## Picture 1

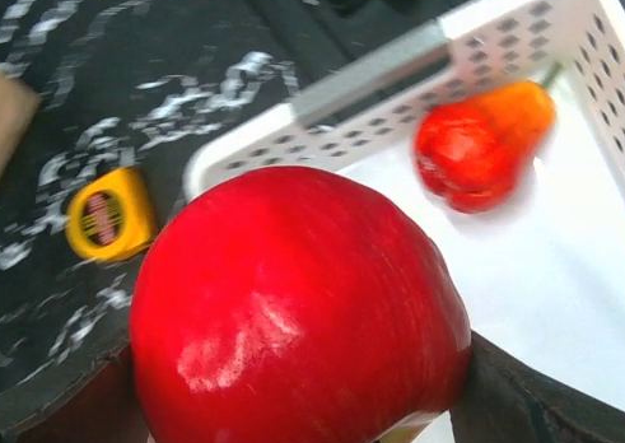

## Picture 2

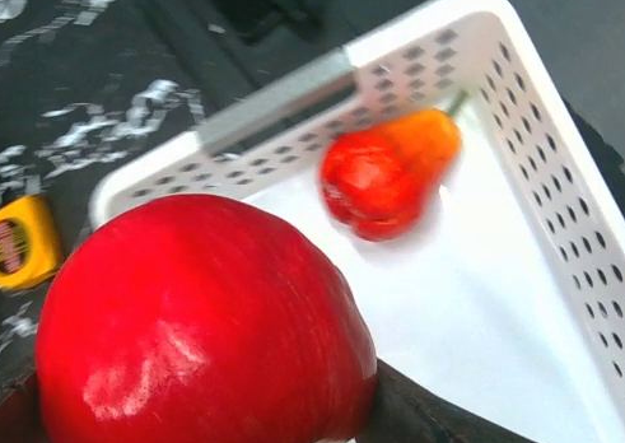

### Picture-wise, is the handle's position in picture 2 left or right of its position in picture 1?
Left.

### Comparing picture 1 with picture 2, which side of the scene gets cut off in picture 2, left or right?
Left.

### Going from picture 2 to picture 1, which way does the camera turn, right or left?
Left.

